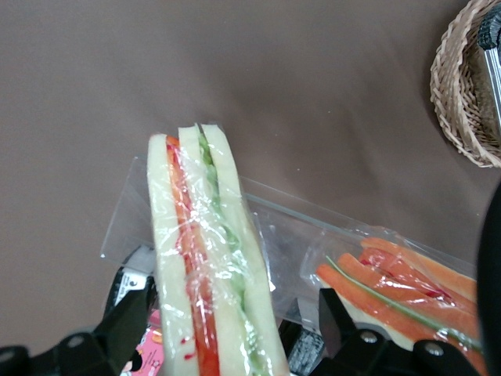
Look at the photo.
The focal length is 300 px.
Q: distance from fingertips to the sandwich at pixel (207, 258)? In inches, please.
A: 1.2 inches
